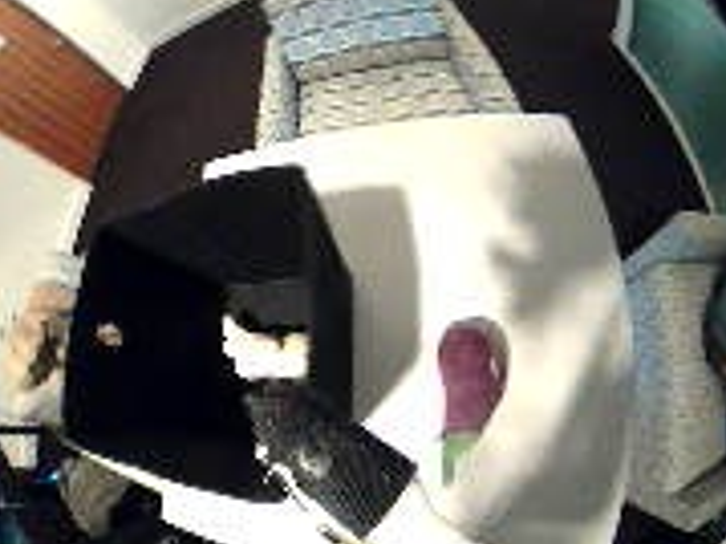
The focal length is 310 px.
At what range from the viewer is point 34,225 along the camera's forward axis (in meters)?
1.439

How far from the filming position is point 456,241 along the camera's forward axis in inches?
20.27

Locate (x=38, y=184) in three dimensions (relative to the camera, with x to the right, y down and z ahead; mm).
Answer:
(-2425, -834, 1468)

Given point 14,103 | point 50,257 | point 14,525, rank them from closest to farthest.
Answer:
point 14,525, point 50,257, point 14,103

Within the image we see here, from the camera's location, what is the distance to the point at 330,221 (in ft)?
1.824

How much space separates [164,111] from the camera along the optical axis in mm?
2073

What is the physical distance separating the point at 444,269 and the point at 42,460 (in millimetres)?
2776

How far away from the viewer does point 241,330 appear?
435mm

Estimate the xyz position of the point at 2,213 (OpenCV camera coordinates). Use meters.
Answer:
(-2.472, -0.568, 1.157)

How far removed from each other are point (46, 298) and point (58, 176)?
2.006 metres

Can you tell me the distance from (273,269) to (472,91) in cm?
94.1

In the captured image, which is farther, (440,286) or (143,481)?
(143,481)

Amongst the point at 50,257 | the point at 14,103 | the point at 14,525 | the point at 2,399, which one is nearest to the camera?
the point at 14,525

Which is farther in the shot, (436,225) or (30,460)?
(30,460)

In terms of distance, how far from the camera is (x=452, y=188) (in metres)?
0.549

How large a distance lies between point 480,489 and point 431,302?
0.282 meters

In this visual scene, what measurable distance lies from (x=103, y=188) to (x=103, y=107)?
101.8cm

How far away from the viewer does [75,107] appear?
1.760 meters

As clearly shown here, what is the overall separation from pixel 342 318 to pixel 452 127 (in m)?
0.449

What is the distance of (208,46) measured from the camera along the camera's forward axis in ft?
7.681

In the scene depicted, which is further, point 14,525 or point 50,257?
point 50,257

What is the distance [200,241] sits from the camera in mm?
360

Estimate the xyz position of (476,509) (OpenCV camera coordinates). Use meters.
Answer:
(0.192, 0.321, 0.371)
